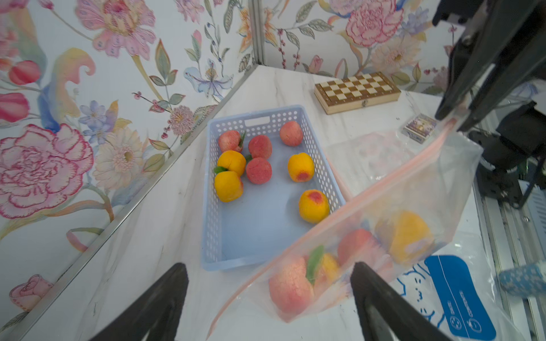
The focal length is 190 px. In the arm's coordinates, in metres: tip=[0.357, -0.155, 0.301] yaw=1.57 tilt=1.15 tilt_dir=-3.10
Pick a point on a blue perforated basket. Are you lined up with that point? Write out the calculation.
Blue perforated basket: at (253, 226)
Spot straight below the gripper: (285, 315)
Gap right in the picture ≈ -0.060 m
Gap up in the picture ≈ 0.141 m
Picture right, in the arm's axes = (cos(yaw), sin(yaw)) = (cos(1.57), sin(1.57)) = (0.001, 1.000)
Picture up, in the arm's axes = (-sin(yaw), cos(yaw)) = (-1.000, 0.001)
Move = gap right × picture right + gap up × picture up = -0.060 × (0.001, 1.000) + 0.141 × (-1.000, 0.001) = (-0.141, -0.060) m
Target = tip + move = (0.357, -0.155) + (-0.141, -0.060) = (0.216, -0.215) m
Length of the move = √((-0.141)² + (-0.060)²) = 0.153 m
Lined up (within 0.02 m)? 0.153 ≥ 0.02, so no
